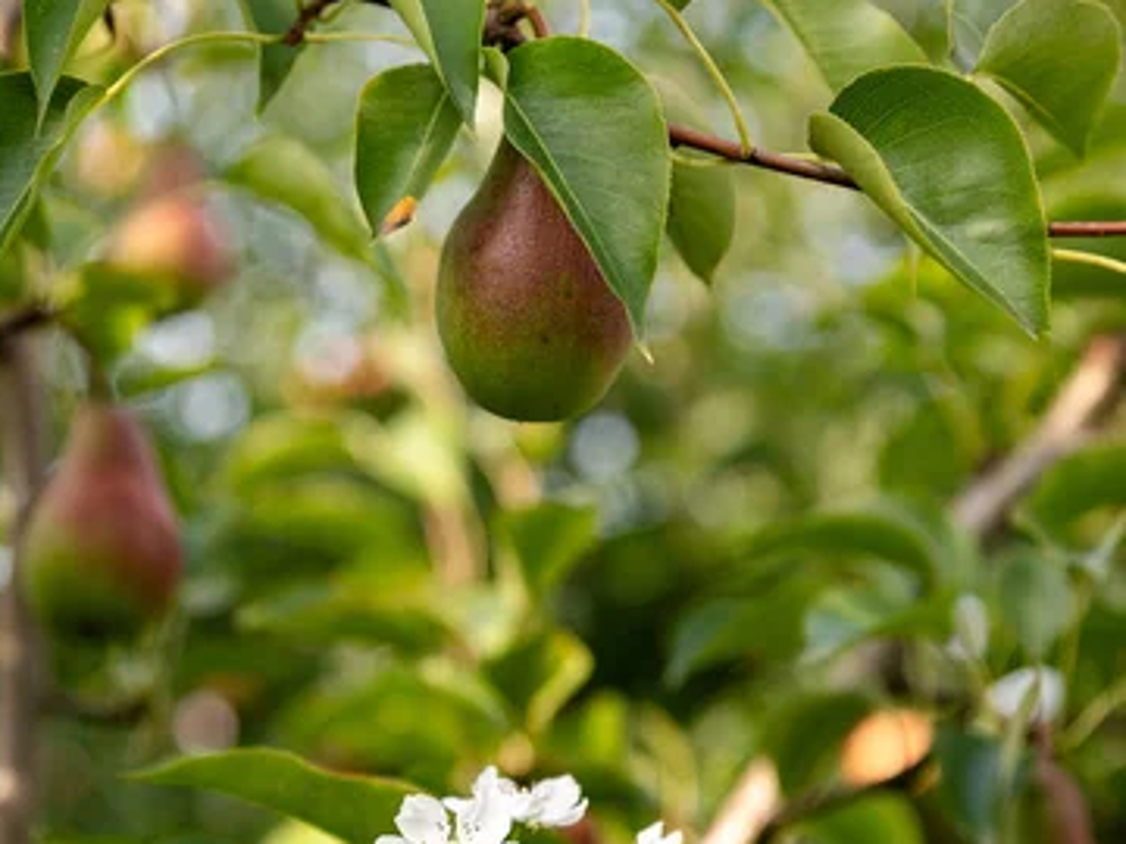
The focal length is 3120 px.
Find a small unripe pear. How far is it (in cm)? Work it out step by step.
Location: (527, 301)
Edges: (498, 148), (558, 420)
Size in pixels = √((558 − 498)² + (420 − 148)²) = 279 px
Physical size ≈ 6.4 cm
Distance from the camera = focal length × physical size ÷ size in pixels = 3120 × 6.4 ÷ 279 = 71.6 cm
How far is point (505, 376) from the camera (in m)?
0.72
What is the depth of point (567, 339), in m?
0.71
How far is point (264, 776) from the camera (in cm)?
74.5
